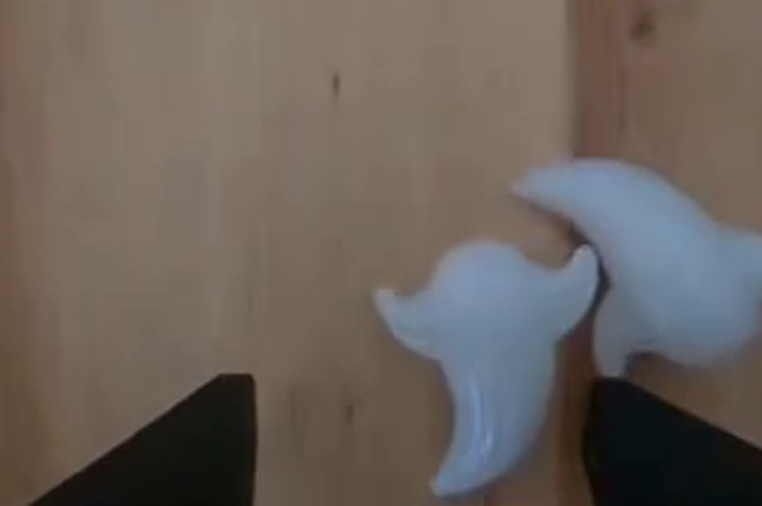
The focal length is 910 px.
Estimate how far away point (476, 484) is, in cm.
11.3
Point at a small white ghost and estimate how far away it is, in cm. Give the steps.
Position in the image: (496, 310)
Edges: (474, 243), (534, 439)
Span in pixels = √((534 - 474)² + (439 - 243)²) = 205 px
Actual span ≈ 2.5 cm
Depth = focal length × actual span / span in pixels = 910 × 2.5 / 205 = 11.1 cm
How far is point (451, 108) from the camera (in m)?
0.116
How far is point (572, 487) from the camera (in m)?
0.115
